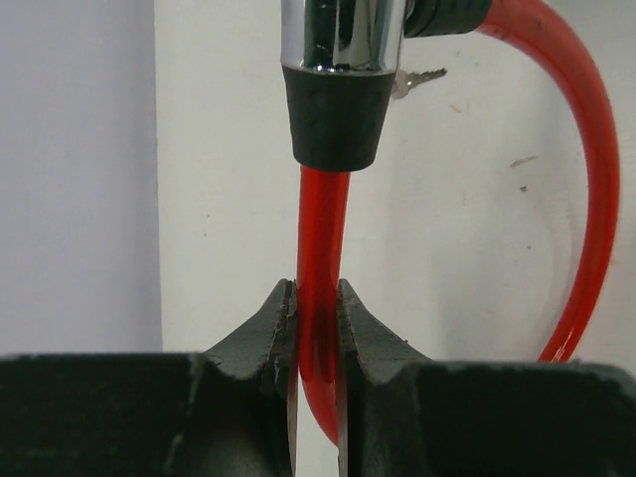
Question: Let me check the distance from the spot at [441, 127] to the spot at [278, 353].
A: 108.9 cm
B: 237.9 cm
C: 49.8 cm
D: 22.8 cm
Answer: D

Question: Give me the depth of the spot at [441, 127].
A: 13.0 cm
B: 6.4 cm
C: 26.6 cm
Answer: C

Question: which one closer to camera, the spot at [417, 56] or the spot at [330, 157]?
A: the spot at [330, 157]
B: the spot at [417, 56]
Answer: A

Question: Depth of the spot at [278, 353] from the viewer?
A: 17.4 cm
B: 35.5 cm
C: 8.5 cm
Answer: C

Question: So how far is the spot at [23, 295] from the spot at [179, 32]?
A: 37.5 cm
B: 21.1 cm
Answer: A

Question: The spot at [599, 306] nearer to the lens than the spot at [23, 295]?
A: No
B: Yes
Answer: B

